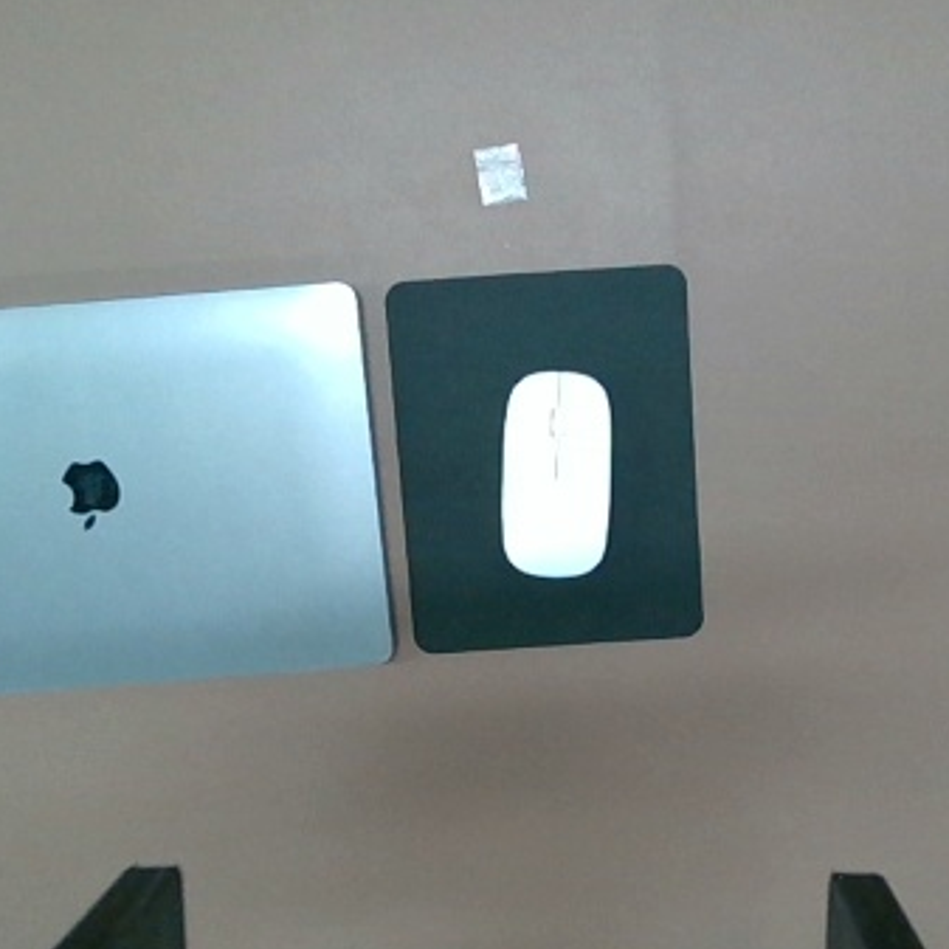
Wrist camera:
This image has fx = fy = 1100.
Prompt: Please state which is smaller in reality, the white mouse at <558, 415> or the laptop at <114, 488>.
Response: white mouse

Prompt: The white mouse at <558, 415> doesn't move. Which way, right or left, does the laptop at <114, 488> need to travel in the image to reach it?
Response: right

